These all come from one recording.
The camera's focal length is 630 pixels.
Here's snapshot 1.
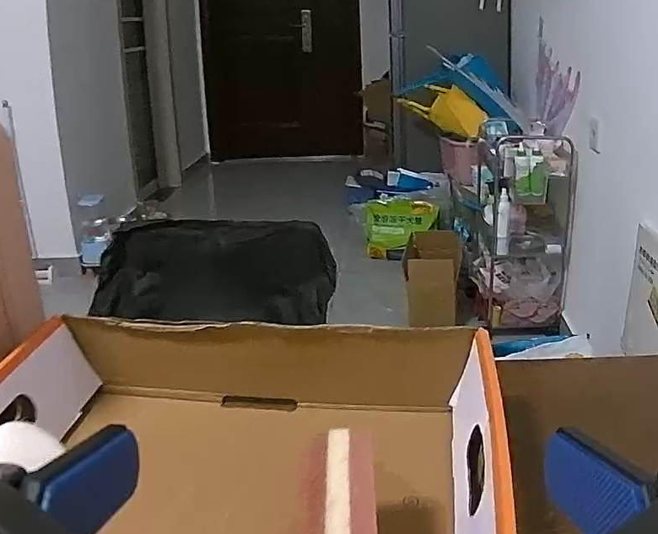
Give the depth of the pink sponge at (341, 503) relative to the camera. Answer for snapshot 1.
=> 0.27 m
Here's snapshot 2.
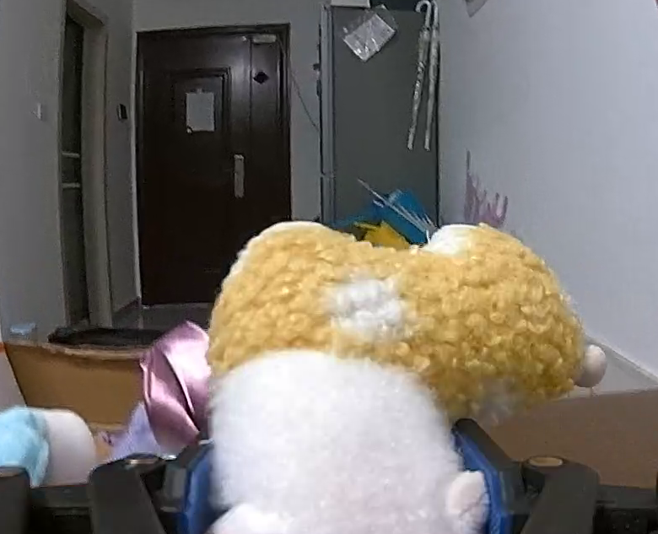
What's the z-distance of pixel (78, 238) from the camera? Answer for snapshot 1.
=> 2.77 m
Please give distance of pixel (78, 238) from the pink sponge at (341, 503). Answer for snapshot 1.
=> 2.77 m
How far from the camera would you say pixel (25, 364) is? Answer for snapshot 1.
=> 0.42 m
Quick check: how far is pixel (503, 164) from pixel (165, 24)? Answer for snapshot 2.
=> 3.46 m
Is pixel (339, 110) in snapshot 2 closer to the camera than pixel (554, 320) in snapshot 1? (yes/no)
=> no
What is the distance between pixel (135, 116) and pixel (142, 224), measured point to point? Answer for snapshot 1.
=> 2.53 m
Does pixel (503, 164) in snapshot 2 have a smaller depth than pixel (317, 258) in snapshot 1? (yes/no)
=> no
